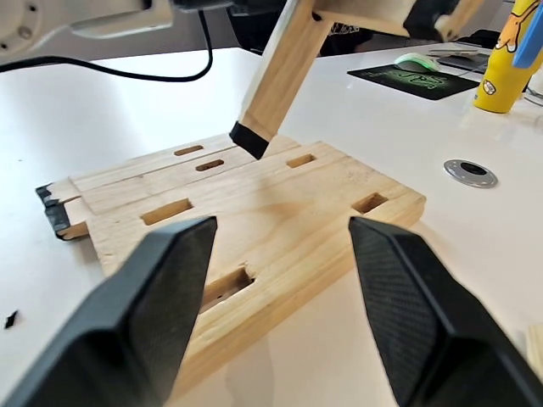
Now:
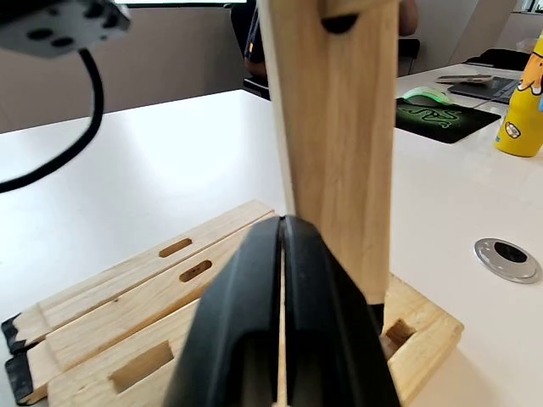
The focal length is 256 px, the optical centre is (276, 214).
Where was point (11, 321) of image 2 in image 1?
[45, 187]
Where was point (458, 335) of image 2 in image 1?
[421, 203]
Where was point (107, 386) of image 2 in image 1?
[139, 221]
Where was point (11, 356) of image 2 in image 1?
[46, 208]
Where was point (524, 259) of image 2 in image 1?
[484, 173]
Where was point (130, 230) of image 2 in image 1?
[140, 145]
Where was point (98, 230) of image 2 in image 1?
[111, 144]
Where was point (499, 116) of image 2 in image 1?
[480, 83]
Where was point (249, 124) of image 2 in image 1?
[246, 76]
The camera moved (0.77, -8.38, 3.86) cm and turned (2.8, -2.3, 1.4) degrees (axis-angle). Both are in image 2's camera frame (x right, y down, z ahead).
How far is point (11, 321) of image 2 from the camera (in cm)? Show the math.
Match in image 1: (45, 187)
Lens distortion: small
Without the rotation = (45, 187) rotated by (-2.8, 2.3, -1.4) degrees = (63, 206)
Parallax in y = 206 − 321 = -115 px
Pixels from centre = 206 − 214 = -8 px
Depth = (focal length × move down − pixels from centre × move ahead) ÷ parallax = (256 × (-8.38) − (-8) × 3.86) ÷ (-115) = (-2145.28 − (-30.88)) ÷ (-115) = -2114.4 ÷ (-115) = 18.4 cm
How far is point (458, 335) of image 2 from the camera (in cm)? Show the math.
Match in image 1: (421, 203)
Lens distortion: small
Without the rotation = (421, 203) rotated by (-2.8, 2.3, -1.4) degrees = (435, 212)
Parallax in y = 212 − 335 = -123 px
Pixels from centre = 212 − 214 = -2 px
Depth = (focal length × move down − pixels from centre × move ahead) ÷ parallax = (256 × (-8.38) − (-2) × 3.86) ÷ (-123) = (-2145.28 − (-7.72)) ÷ (-123) = -2137.56 ÷ (-123) = 17.4 cm
